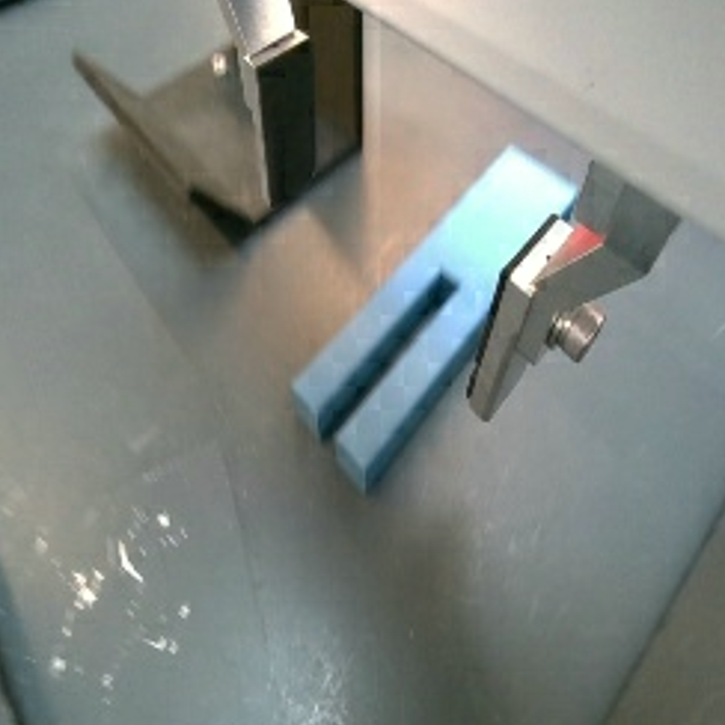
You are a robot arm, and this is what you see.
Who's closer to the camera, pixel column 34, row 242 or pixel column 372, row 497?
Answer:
pixel column 372, row 497
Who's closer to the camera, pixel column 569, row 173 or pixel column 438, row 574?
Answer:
pixel column 438, row 574
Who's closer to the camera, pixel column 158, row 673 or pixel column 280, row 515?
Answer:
pixel column 158, row 673
